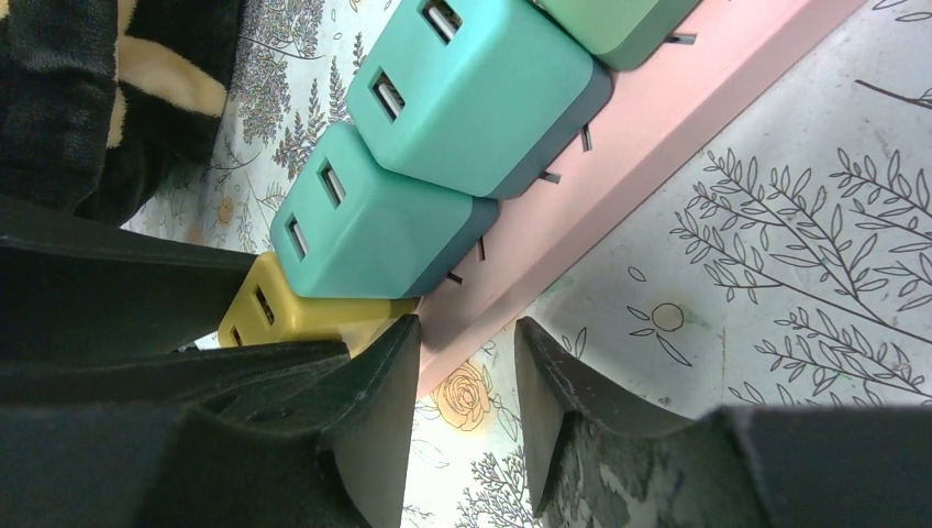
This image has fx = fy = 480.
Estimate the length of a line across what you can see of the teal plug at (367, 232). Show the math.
Real size ≈ 4.7 cm
Opposite edges: (290, 191), (445, 274)
Size in pixels = sqrt((445 - 290)^2 + (274 - 191)^2) = 176 px
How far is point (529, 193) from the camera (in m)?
0.12
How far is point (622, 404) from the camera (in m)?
0.08
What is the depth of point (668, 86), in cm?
10.4
